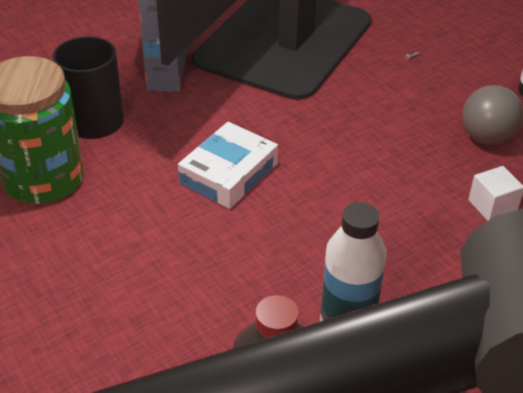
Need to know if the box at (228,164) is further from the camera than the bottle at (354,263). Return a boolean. True
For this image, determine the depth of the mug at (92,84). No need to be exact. Around 37in
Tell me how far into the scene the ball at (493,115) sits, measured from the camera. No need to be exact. Around 37in
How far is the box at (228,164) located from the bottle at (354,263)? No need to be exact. Around 10in
